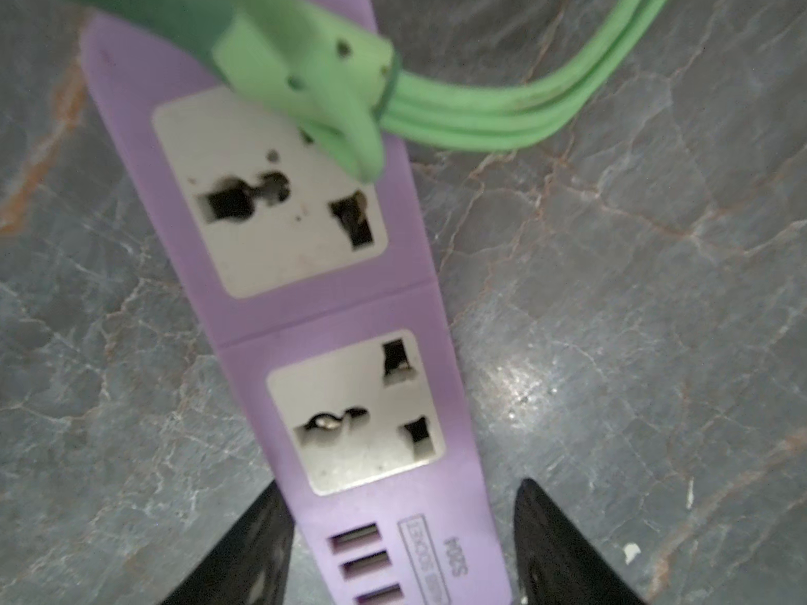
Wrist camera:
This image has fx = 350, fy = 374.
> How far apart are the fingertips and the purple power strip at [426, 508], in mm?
~7mm
